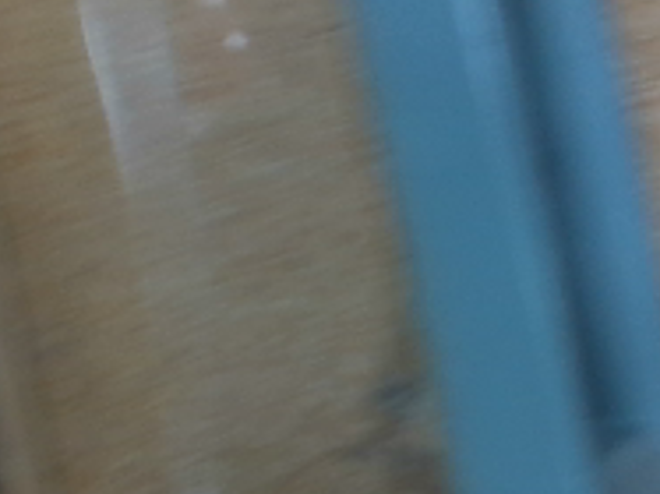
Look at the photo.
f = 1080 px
point <19, 241> observed depth:
11.3 inches.
point <160, 411> observed depth:
10.6 inches.
point <478, 460> observed depth:
6.3 inches.
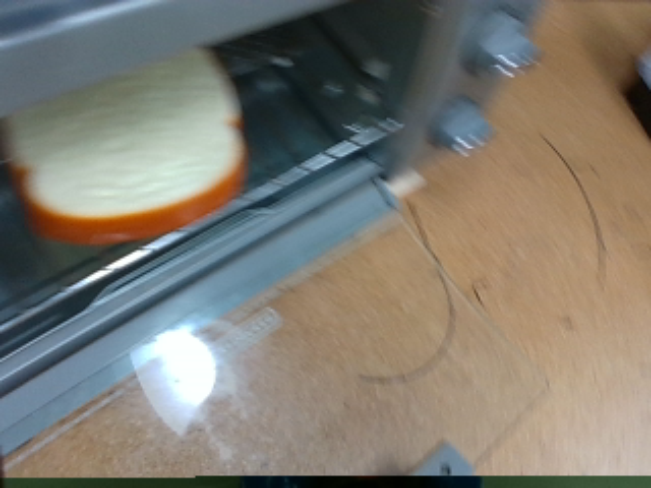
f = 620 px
point <127, 332> observed depth:
12.7 inches.
point <346, 385> observed depth:
16.2 inches.
point <241, 338> observed depth:
13.6 inches.
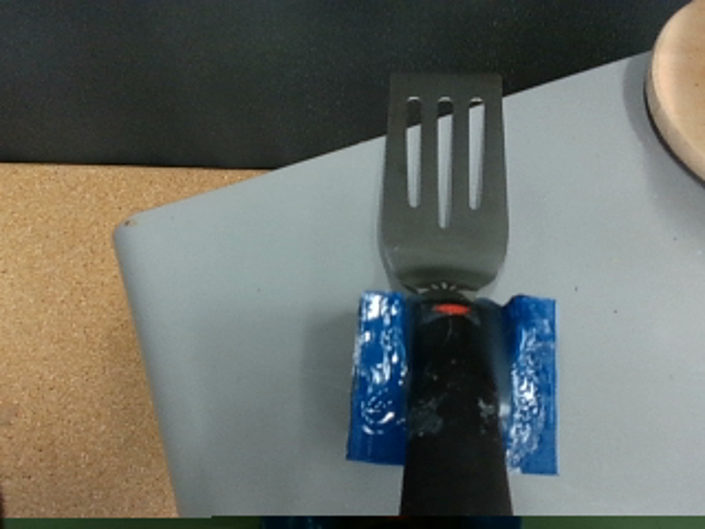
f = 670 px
point <183, 472> observed depth:
7.8 inches.
point <569, 303> observed depth:
8.5 inches.
point <20, 483> observed depth:
17.0 inches.
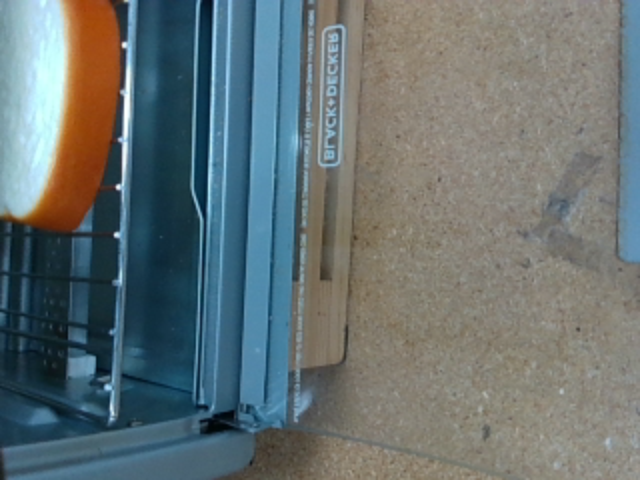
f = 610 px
point <521, 193> observed depth:
10.6 inches.
point <625, 53> observed depth:
7.5 inches.
point <133, 329> observed depth:
13.0 inches.
